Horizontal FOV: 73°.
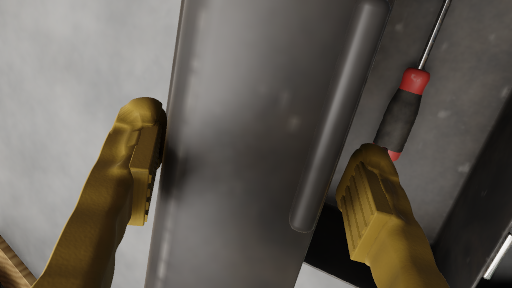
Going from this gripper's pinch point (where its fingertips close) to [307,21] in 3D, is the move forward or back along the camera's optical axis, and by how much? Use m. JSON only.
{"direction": "back", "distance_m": 0.046}

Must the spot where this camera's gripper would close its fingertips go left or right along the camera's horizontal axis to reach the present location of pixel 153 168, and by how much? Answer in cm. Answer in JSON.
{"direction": "left", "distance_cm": 3.0}

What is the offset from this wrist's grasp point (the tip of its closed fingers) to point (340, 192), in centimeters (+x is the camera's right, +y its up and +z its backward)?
(3.4, -1.5, -0.2)

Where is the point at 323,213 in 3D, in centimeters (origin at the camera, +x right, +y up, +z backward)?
(8.5, -8.8, -43.3)

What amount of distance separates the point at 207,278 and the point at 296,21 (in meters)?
0.091

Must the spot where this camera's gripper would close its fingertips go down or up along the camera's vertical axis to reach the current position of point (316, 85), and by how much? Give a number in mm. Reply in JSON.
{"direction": "up", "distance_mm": 21}

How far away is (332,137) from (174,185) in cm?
5.3

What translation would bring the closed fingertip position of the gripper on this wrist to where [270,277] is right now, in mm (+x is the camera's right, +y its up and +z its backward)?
(5, -42, 15)

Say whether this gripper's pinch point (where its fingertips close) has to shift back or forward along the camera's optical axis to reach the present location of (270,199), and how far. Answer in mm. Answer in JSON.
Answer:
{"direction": "back", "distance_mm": 26}

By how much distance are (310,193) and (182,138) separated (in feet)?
0.138

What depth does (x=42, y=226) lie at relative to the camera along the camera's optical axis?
27.93 inches

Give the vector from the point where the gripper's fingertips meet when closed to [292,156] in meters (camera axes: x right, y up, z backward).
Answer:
(0.011, 0.001, 0.032)

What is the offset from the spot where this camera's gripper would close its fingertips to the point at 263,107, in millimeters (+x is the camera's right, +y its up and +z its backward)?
(2, 15, 37)

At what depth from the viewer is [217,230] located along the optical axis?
11.5 centimetres

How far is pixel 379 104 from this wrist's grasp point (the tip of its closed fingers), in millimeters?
298

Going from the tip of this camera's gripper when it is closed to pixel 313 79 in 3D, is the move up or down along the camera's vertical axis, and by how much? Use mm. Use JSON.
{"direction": "up", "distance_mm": 22}

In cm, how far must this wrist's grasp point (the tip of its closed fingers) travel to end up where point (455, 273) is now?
29.5

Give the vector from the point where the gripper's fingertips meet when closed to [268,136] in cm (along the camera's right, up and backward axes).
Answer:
(0.3, 0.7, 3.4)

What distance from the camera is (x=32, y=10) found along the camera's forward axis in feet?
1.847

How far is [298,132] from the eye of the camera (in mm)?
101
